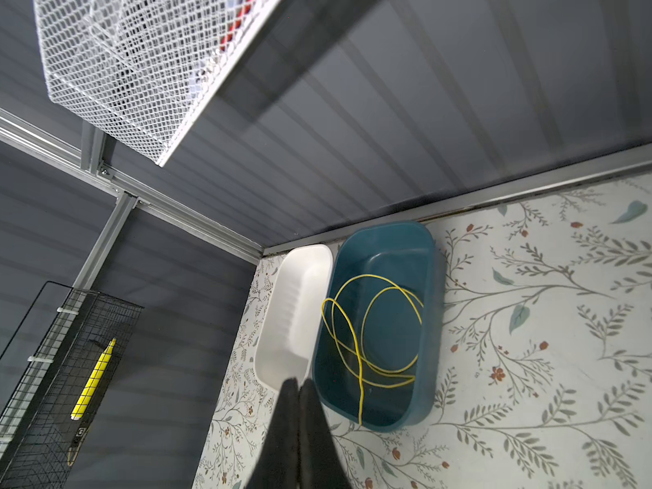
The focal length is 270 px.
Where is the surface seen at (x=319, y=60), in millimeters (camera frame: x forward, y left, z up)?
(293, 9, 187)

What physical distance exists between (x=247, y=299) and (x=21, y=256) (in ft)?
1.677

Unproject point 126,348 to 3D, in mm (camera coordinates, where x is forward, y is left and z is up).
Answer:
(596, 462, -225)

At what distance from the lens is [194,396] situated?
26.95 inches

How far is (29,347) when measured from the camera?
1.578 feet

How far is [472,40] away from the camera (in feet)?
0.842

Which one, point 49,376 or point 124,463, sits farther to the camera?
point 124,463

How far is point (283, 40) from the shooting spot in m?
0.280

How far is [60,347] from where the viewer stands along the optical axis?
503 millimetres

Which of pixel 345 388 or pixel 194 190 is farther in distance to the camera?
pixel 194 190

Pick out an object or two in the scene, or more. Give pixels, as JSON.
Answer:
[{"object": "yellow cable", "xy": [360, 367]}]

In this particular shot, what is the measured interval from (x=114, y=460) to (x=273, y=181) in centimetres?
65.7

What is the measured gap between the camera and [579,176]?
342 mm

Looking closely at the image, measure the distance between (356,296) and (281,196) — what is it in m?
0.243

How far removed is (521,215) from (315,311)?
1.164ft

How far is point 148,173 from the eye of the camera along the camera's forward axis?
1.902ft

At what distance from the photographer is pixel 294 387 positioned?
0.088 meters

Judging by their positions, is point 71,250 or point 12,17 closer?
point 12,17
